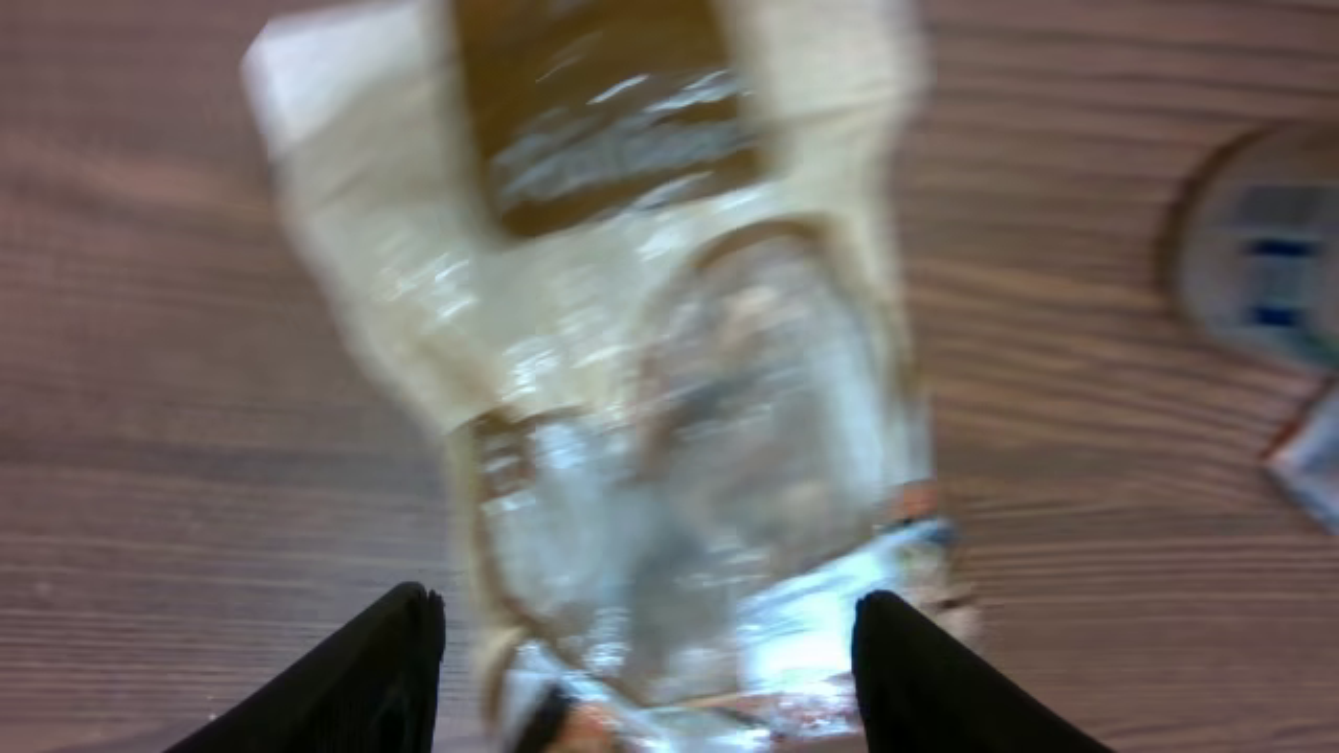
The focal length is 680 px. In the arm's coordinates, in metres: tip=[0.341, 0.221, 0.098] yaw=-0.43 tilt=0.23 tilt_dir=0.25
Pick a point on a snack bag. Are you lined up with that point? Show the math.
Snack bag: at (582, 197)
Going straight down, the gripper lands at: (600, 395)
Offset right in the picture ≈ -0.004 m
Offset up in the picture ≈ 0.054 m
Picture right, in the arm's axes = (cos(yaw), sin(yaw)) = (cos(-0.43), sin(-0.43)) = (0.909, -0.417)
Picture up, in the arm's axes = (-sin(yaw), cos(yaw)) = (0.417, 0.909)
Move = offset right × picture right + offset up × picture up = -0.004 × (0.909, -0.417) + 0.054 × (0.417, 0.909) = (0.019, 0.051) m
Goal = tip + move = (0.341, 0.221) + (0.019, 0.051) = (0.360, 0.272) m
Length of the move = √(0.019² + 0.051²) = 0.054 m
Lined up (within 0.02 m)? 0.054 ≥ 0.02, so no
